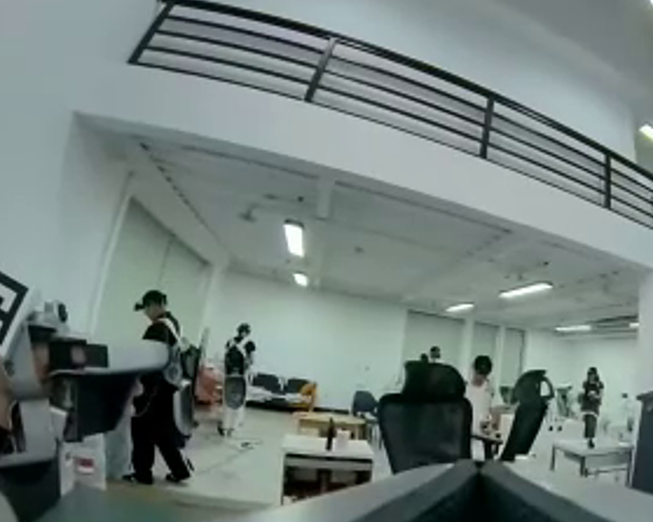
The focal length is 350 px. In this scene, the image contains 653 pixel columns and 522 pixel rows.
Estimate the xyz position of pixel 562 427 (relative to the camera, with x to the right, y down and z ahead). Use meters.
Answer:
(3.881, 2.978, 4.733)

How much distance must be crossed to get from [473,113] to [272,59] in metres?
1.872

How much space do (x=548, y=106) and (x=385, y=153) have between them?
7.270 feet

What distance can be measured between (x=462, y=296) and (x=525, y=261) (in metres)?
2.173

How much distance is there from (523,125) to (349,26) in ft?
6.456

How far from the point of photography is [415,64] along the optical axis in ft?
9.824

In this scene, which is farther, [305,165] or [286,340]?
[286,340]

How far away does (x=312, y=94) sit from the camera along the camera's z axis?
2.833 metres

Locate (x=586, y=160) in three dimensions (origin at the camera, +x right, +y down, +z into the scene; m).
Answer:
(2.667, -1.177, 3.000)

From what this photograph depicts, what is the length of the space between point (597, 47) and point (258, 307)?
7.459 m

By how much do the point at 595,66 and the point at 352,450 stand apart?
4942 millimetres

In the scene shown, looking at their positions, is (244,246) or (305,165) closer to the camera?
(305,165)

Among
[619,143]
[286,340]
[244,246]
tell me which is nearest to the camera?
[619,143]

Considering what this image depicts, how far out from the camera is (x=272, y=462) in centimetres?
395.5

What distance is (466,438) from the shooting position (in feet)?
4.560

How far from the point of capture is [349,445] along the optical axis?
2315 mm

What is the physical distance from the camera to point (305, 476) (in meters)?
2.474

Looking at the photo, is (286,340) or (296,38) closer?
(296,38)

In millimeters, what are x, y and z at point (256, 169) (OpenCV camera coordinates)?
(-672, -839, 3468)

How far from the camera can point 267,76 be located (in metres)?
3.017

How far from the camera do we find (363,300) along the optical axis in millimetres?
7705

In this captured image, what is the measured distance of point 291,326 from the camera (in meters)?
7.657

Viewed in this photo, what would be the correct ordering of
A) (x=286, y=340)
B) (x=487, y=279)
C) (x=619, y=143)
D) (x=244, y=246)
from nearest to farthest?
(x=619, y=143), (x=487, y=279), (x=244, y=246), (x=286, y=340)
